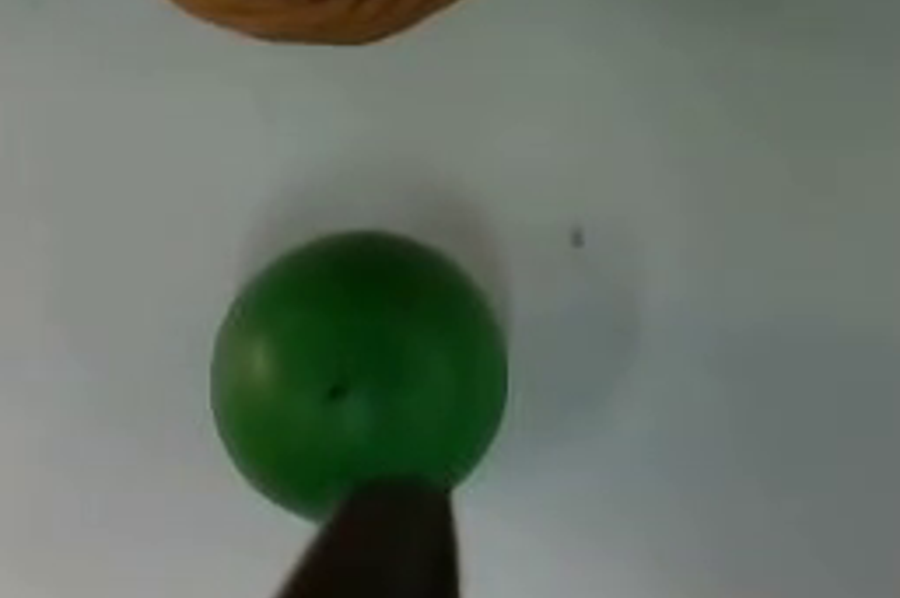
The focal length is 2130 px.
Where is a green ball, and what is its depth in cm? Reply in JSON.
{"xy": [358, 354], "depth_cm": 30.0}
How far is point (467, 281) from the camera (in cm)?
31.8
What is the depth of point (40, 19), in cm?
34.9
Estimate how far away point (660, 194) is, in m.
0.34
